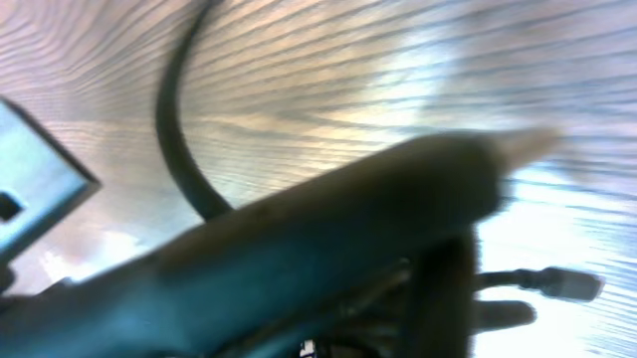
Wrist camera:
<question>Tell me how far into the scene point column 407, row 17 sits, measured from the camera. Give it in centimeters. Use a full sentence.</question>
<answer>The z-distance from the camera to point column 407, row 17 is 14 cm.</answer>
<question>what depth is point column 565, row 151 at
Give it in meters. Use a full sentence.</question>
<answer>In this image, the depth of point column 565, row 151 is roughly 0.13 m.</answer>
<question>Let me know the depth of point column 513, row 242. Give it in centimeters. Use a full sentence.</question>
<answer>Seen from the camera, point column 513, row 242 lies at a depth of 17 cm.</answer>
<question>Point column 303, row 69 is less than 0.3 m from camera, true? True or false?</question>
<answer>True.</answer>
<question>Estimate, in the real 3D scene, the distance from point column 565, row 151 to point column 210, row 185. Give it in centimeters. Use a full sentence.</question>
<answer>Point column 565, row 151 and point column 210, row 185 sit about 24 cm from each other.</answer>
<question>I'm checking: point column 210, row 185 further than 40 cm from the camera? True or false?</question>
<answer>False.</answer>
